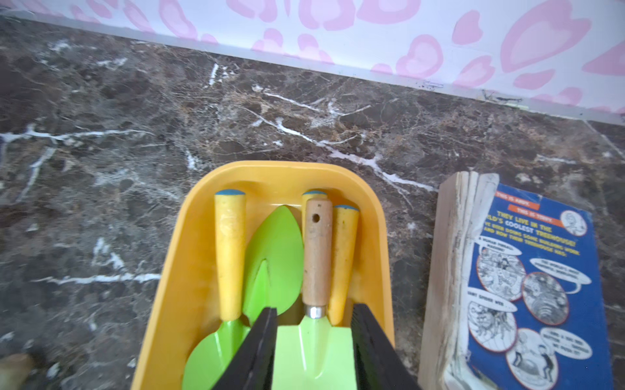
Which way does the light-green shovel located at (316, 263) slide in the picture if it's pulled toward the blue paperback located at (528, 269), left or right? right
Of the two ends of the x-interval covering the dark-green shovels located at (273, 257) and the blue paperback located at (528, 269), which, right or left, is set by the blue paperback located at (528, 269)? right
